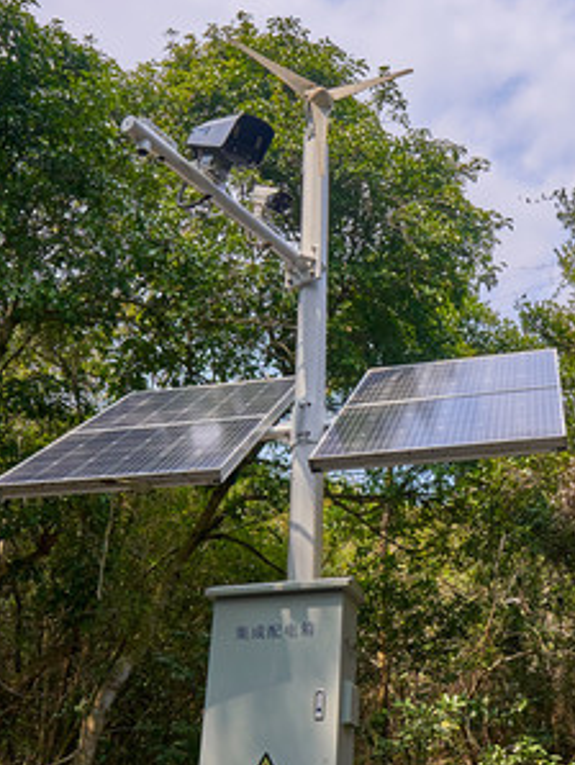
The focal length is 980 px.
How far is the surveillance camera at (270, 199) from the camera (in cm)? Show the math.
Edge pixels: (247, 199), (293, 199)
Actual size ≈ 25.7 cm
Size in pixels = 293 - 247 = 46 px
Depth = focal length · actual size / size in pixels = 980 · 25.7 / 46 = 547.5 cm
